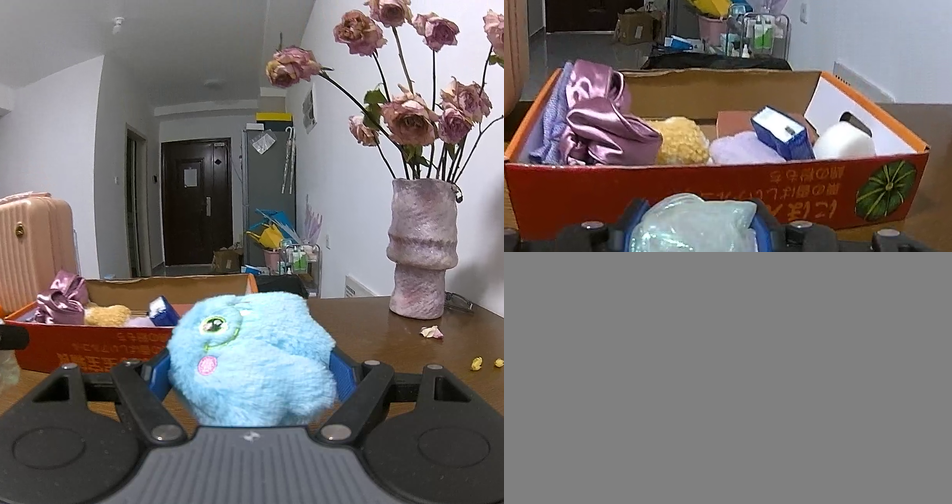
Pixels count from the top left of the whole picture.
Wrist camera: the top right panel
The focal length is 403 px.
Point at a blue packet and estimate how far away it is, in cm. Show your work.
Position in the image: (781, 131)
Edges: (773, 149), (795, 120)
Size in pixels = sqrt((795 - 773)^2 + (149 - 120)^2) = 36 px
Actual size: about 3.0 cm
Depth = focal length * actual size / size in pixels = 403 * 3.0 / 36 = 33.6 cm
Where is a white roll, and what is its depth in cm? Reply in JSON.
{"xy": [843, 139], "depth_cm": 34.0}
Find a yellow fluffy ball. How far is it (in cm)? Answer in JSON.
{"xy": [682, 139], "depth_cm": 34.5}
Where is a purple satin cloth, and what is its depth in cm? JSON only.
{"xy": [601, 121], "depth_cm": 26.4}
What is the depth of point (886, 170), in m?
0.286
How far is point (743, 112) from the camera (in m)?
0.449
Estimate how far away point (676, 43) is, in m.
2.863
